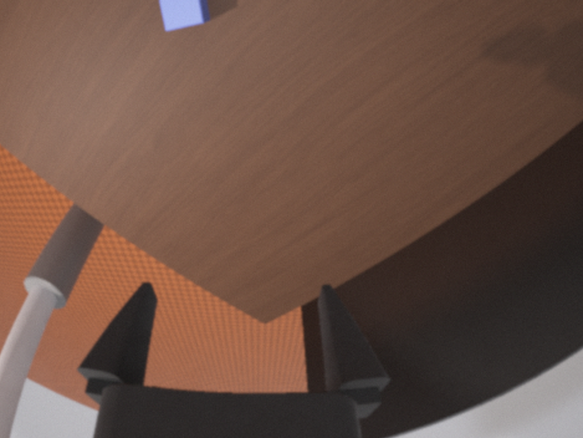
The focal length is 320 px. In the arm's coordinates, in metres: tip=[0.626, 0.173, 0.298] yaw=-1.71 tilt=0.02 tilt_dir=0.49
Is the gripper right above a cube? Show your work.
Cube: pixel (184, 13)
Spot straight below the gripper: (255, 101)
Gap right in the picture ≈ -0.055 m
Gap up in the picture ≈ 0.089 m
Picture right, in the arm's axes = (cos(yaw), sin(yaw)) = (cos(-1.71), sin(-1.71)) = (-0.139, -0.990)
Picture up, in the arm's axes = (-sin(yaw), cos(yaw)) = (0.990, -0.139)
Move = gap right · picture right + gap up · picture up = -0.055 · (-0.139, -0.990) + 0.089 · (0.990, -0.139) = (0.096, 0.042) m
New position = tip + move = (0.626, 0.173) + (0.096, 0.042) = (0.722, 0.215) m
Distance to move = √(0.096² + 0.042²) = 0.105 m
Lined up (within 0.02 m)? 0.105 ≥ 0.02, so no
